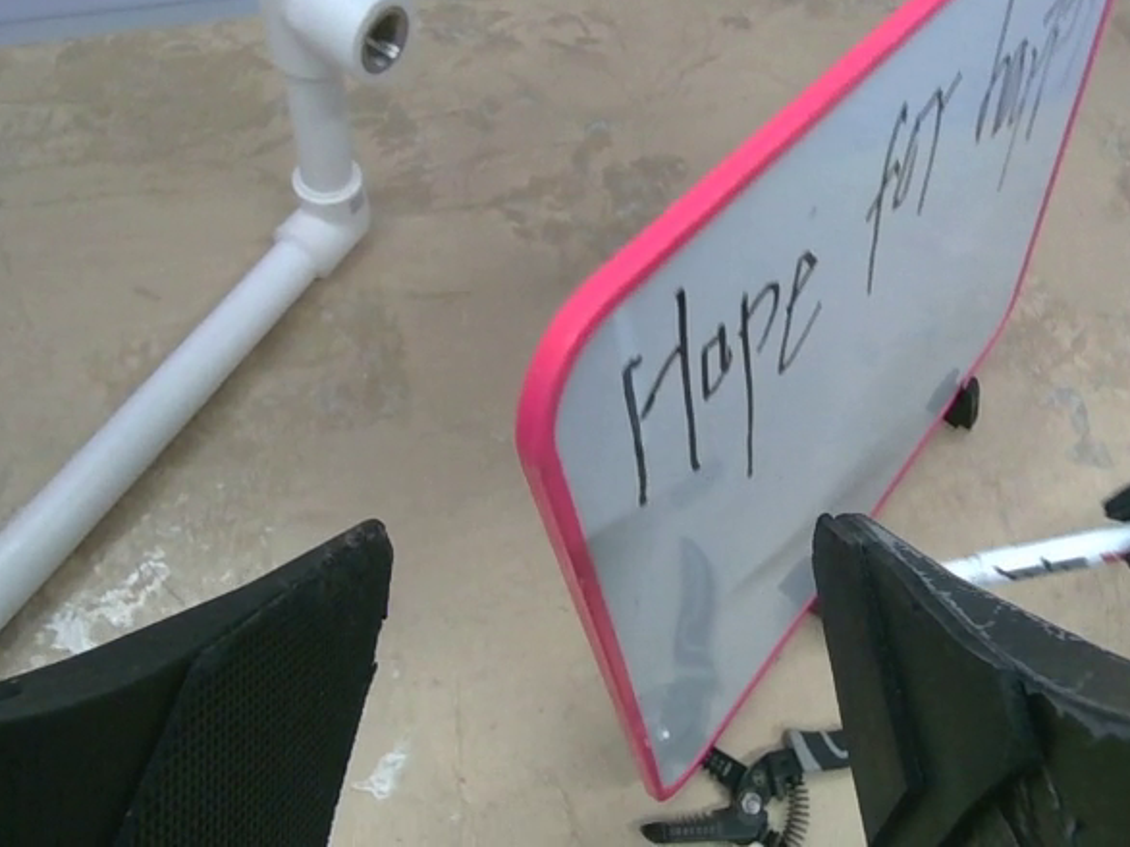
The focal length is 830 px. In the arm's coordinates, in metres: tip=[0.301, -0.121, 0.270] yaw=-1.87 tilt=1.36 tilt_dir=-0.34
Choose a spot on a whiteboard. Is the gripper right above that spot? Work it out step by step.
Whiteboard: at (758, 354)
Spot straight below the gripper: (581, 608)
Offset right in the image: about 0.041 m
Offset up in the image: about 0.062 m
Image right, in the arm's axes = (cos(yaw), sin(yaw)) = (cos(-1.87), sin(-1.87)) = (-0.295, -0.956)
Image up, in the arm's axes = (-sin(yaw), cos(yaw)) = (0.956, -0.295)
Move = offset right * image right + offset up * image up = 0.041 * (-0.295, -0.956) + 0.062 * (0.956, -0.295) = (0.047, -0.057) m
New position = tip + move = (0.301, -0.121) + (0.047, -0.057) = (0.348, -0.178) m
Distance to move = sqrt(0.047^2 + (-0.057)^2) = 0.074 m
Lined up (within 0.02 m)? 0.074 >= 0.02, so no
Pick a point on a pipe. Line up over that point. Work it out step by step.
Pipe: at (332, 12)
Spot straight below the gripper: (581, 608)
Offset right in the image: about -0.102 m
Offset up in the image: about 0.224 m
Image right, in the arm's axes = (cos(yaw), sin(yaw)) = (cos(-1.87), sin(-1.87)) = (-0.295, -0.956)
Image up, in the arm's axes = (-sin(yaw), cos(yaw)) = (0.956, -0.295)
Move = offset right * image right + offset up * image up = -0.102 * (-0.295, -0.956) + 0.224 * (0.956, -0.295) = (0.244, 0.031) m
New position = tip + move = (0.301, -0.121) + (0.244, 0.031) = (0.545, -0.090) m
Distance to move = sqrt(0.244^2 + 0.031^2) = 0.246 m
Lined up already (within 0.02 m)? 0.246 >= 0.02, so no
